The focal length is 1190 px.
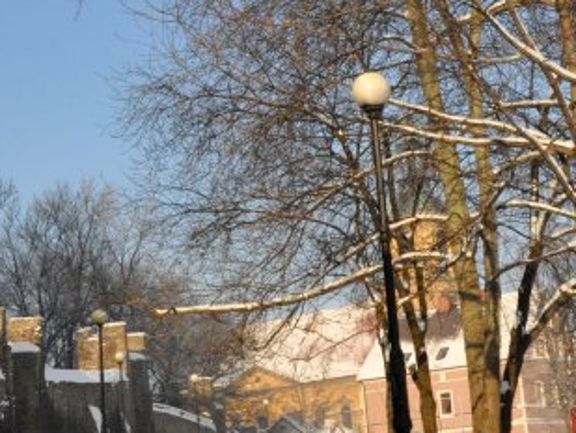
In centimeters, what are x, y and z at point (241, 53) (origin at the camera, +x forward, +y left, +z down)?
(1357, 53, -185)

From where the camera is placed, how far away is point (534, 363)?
74.6m

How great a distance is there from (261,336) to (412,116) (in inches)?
149

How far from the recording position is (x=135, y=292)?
633 inches

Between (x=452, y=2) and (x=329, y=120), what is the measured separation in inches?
79.9

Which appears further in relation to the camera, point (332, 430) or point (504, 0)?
point (332, 430)

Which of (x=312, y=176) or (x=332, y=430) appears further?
(x=332, y=430)

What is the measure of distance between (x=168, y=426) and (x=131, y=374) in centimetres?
490

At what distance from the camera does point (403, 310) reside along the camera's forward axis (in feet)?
59.7

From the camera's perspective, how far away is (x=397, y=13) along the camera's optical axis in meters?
13.0

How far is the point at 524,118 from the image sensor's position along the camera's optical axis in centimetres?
1507

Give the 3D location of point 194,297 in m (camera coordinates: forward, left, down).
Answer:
(15.81, 1.23, 1.08)

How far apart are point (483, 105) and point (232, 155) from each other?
3.04 meters

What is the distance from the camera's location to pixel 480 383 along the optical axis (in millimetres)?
16270

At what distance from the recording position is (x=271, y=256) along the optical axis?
15094 mm

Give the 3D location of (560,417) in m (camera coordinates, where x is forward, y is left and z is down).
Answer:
(78.97, -16.94, 12.67)

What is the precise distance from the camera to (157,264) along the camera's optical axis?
18.3 m

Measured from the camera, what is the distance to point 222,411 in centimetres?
5988

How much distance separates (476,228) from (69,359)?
47.5 meters

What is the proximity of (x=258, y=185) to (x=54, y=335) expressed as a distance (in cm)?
4672
